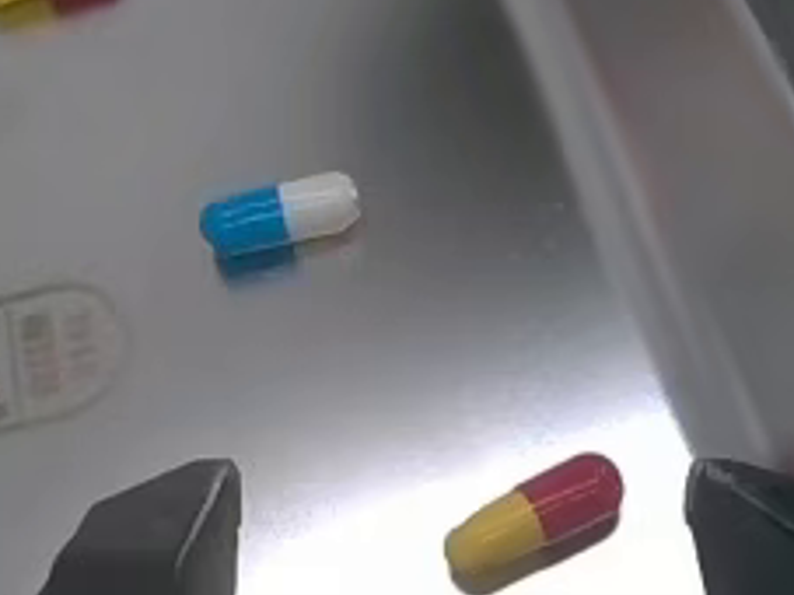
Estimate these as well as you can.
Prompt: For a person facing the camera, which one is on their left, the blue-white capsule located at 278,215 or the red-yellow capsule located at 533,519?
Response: The red-yellow capsule

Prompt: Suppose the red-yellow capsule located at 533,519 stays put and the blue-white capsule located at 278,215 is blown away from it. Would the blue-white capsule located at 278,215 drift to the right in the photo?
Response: No

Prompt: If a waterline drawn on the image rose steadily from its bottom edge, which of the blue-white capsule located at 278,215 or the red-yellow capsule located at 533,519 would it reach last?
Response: The blue-white capsule

